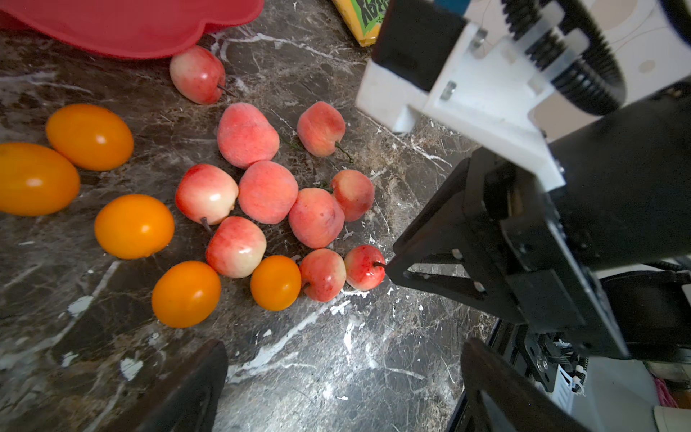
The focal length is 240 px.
If I wanted my jaws lined up with the red fruit bowl at (126, 29), how far would I slide sideways?
15.7 centimeters to the left
remaining gripper advance to the red fruit bowl at (126, 29)?
15.3 centimeters
is the peach at (267, 197) left of the jaws
Answer yes or no.
Yes
What is the depth gap between the gripper fingertips and the peach at (267, 197), along the approach direction only?
8.5 centimeters
How much do I need to move up or down, in my own frame, to center the gripper on the peach at (267, 197)?
2.6 centimeters up
